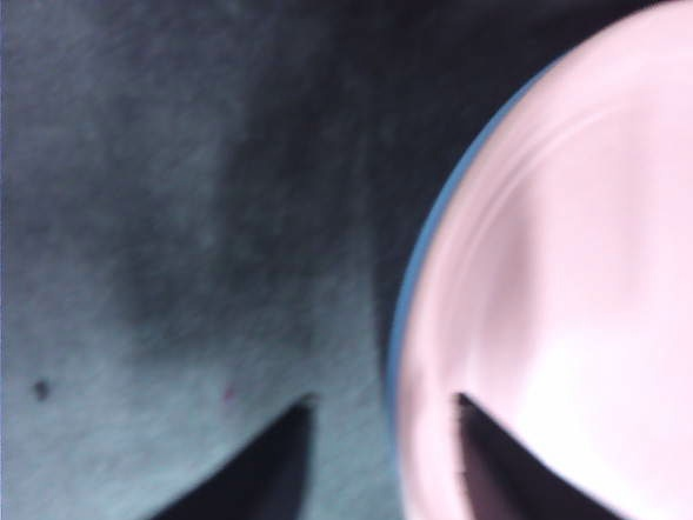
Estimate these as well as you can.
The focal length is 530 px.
Q: Is the pink plate at (588, 295) to the gripper's left or to its right?
[A] right
[B] left
A: [A]
Q: How far ahead of your fingertips is the pink plate at (588, 295), counting only the way the gripper faces?
[A] 0.048 meters
[B] 0.104 meters
A: [A]
Q: Along the gripper frame's vertical axis, how far is the pink plate at (588, 295) from where the gripper points in m?
A: Up: 0.009 meters.
